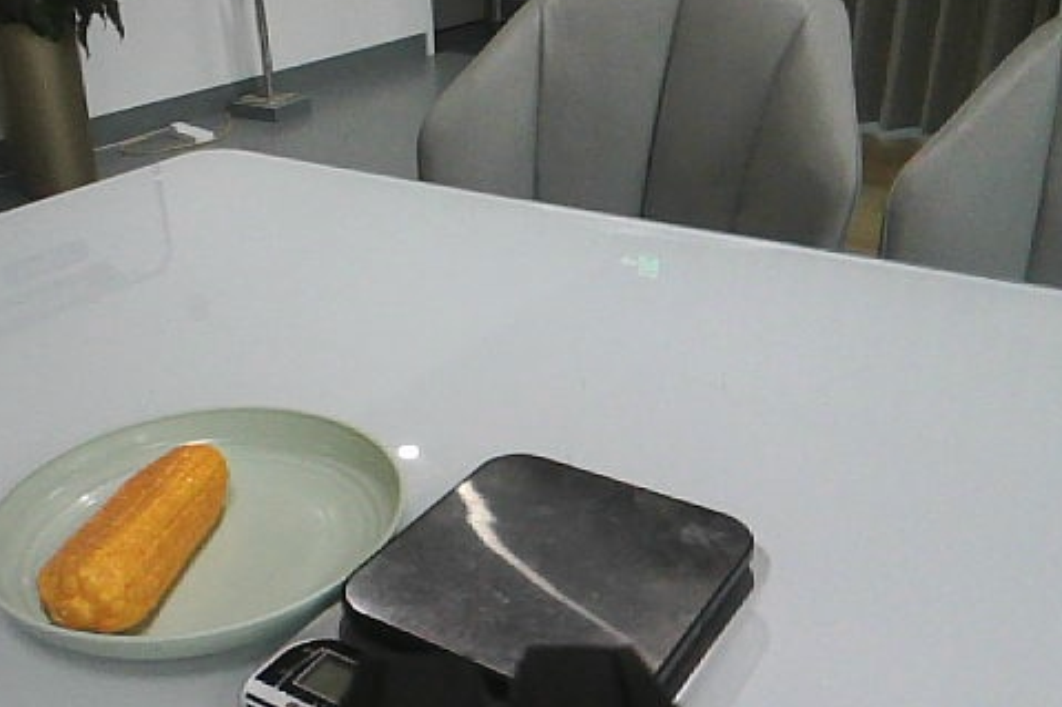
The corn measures 4.7 cm across.
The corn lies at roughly 46.0 cm from the camera.
